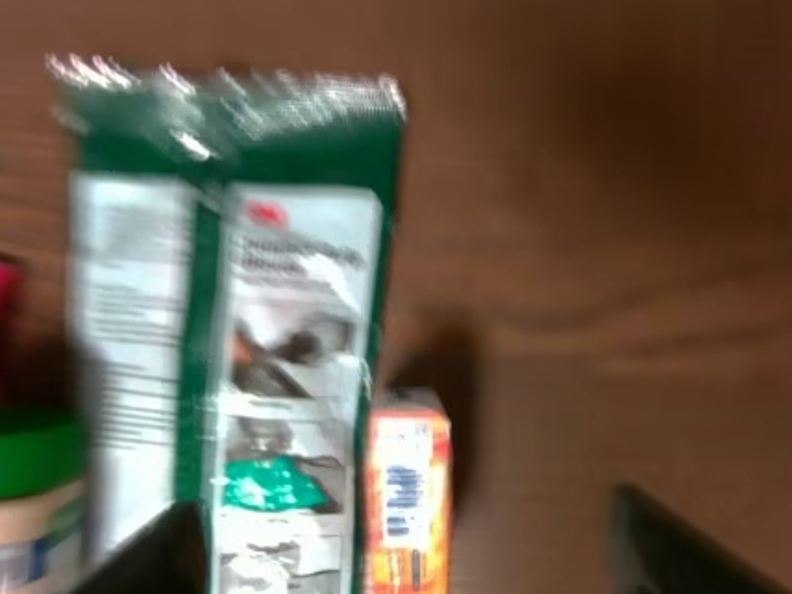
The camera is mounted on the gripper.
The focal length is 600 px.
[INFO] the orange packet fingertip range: 4.5 inches
